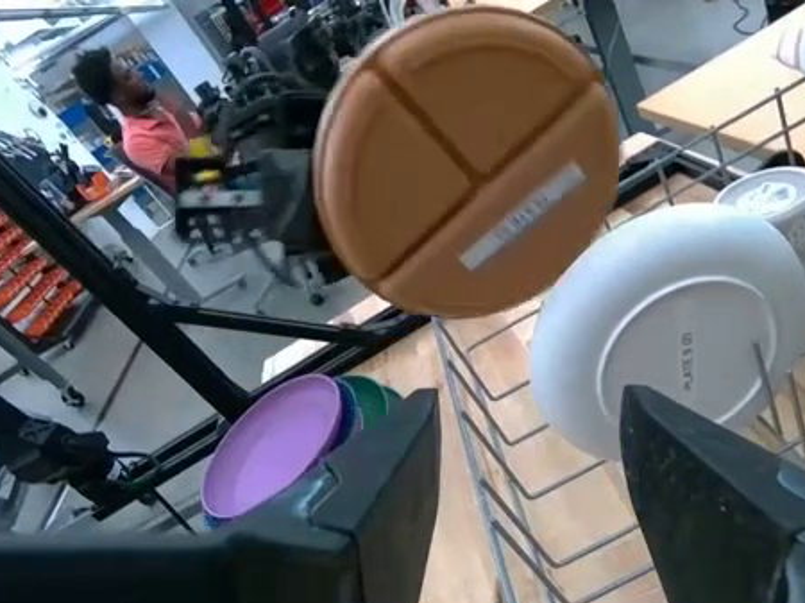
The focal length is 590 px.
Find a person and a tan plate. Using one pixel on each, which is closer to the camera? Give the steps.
Person: at (129, 108), depth ≈ 280.0 cm
Tan plate: at (458, 161), depth ≈ 31.1 cm
Depths: 31.1 < 280.0
Closer to the camera: tan plate
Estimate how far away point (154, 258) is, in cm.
385.1
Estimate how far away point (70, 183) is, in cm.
330.6
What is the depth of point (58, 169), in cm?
340.9
